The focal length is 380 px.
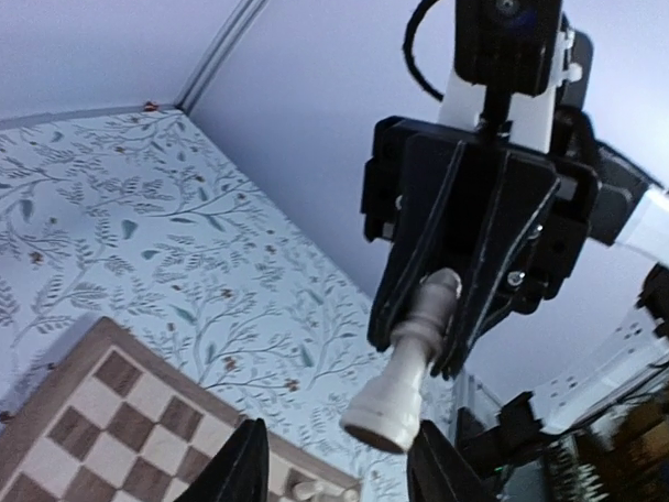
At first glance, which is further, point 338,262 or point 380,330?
point 338,262

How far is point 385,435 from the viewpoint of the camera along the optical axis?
74 millimetres

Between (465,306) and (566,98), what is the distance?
18.2 cm

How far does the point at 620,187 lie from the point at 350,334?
1.316ft

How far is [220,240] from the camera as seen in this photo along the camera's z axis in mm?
469

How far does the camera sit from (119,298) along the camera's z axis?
1.023 ft

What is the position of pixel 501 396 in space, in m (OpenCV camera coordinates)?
(0.348, 0.306, 0.694)

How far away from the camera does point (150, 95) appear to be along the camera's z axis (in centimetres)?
56.4

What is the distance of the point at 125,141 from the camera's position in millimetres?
456

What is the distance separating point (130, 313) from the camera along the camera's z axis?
311 mm

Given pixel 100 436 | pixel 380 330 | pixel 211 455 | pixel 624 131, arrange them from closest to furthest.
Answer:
pixel 380 330
pixel 100 436
pixel 211 455
pixel 624 131

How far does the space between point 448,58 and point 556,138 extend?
0.388m

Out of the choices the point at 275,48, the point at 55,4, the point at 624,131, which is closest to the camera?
the point at 55,4

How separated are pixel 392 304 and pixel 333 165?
55.1 centimetres

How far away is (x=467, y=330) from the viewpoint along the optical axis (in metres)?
0.085

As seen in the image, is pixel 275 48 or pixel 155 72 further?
pixel 275 48

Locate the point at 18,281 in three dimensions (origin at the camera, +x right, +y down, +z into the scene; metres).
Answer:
(-0.270, 0.027, 0.242)

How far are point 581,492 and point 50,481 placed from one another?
0.974 meters

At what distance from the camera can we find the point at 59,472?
0.165 meters

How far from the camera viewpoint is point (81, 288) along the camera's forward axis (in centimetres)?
28.7

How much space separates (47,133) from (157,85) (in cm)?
25.4

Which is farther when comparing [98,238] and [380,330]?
[98,238]

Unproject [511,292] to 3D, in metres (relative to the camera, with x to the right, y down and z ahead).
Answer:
(0.071, 0.017, 0.139)
